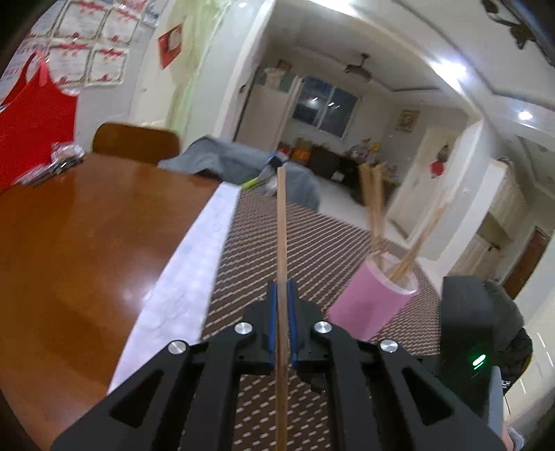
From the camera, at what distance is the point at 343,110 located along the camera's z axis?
13.579 ft

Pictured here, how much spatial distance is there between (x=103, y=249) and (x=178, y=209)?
176 millimetres

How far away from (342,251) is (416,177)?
3.844 metres

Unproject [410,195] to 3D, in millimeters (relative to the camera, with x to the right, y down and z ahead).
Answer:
(2449, -670, 3413)

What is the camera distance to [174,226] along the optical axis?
333 mm

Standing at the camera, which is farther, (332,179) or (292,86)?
(332,179)

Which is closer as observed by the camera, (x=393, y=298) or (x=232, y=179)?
(x=393, y=298)

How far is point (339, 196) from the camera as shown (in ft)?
12.123

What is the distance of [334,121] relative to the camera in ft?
14.092

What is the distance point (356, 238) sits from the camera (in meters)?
0.550

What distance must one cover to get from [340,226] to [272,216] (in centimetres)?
21.7

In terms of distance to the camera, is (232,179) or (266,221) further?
(232,179)

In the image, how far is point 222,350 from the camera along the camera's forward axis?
0.211 feet

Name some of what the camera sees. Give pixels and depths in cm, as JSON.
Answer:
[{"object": "long thin wooden chopstick", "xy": [282, 243], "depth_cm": 13.8}, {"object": "dotted brown desk mat", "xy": [312, 243], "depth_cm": 45.1}, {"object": "round pink cup", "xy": [373, 305], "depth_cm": 22.0}]

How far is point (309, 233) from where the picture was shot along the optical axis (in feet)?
1.573

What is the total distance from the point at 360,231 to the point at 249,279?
1.400 ft

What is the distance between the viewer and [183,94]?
1555mm

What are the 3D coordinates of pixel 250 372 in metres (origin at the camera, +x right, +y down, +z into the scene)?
(-0.010, 0.052, 0.065)
